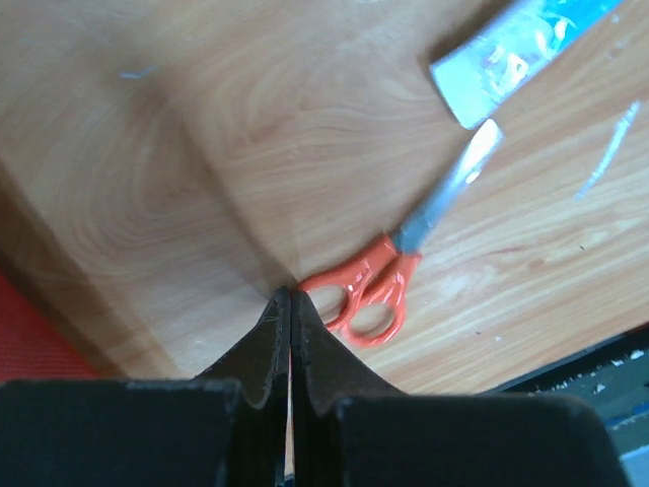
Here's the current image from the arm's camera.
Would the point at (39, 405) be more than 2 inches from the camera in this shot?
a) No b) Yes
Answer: a)
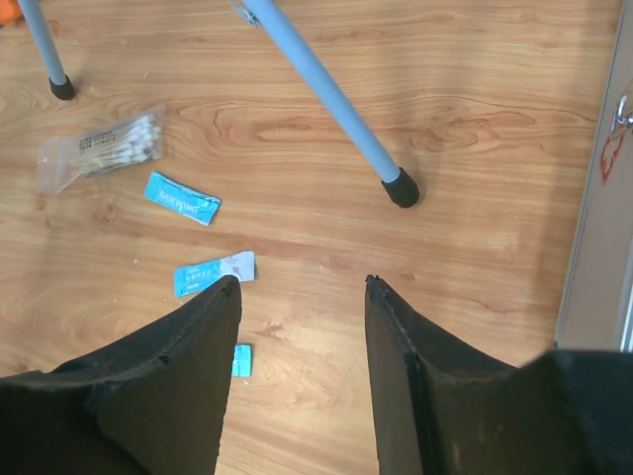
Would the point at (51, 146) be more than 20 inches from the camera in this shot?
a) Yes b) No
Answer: b)
